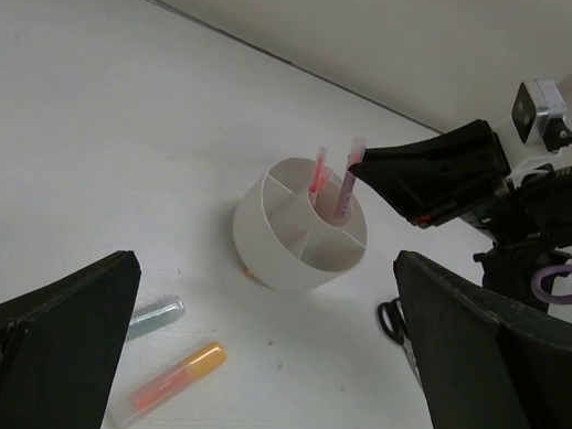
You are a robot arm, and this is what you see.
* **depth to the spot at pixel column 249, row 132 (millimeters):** 626
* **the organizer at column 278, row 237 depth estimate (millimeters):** 476
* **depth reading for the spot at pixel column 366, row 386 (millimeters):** 535
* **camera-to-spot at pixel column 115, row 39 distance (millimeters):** 569
